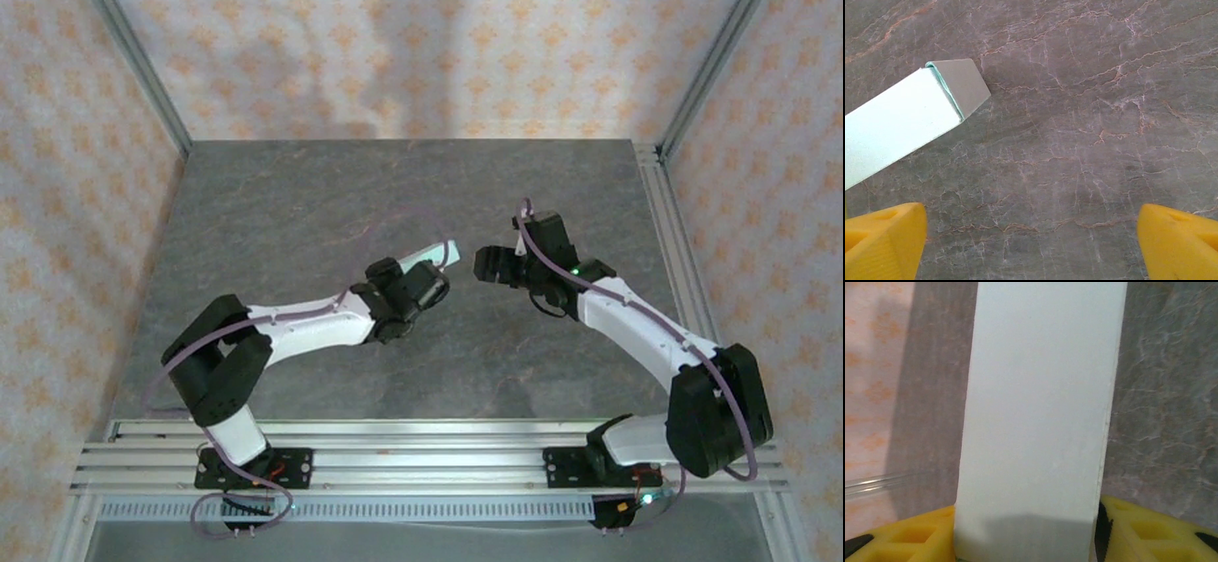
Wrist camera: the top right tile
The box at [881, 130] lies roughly 12 cm from the fingertips.
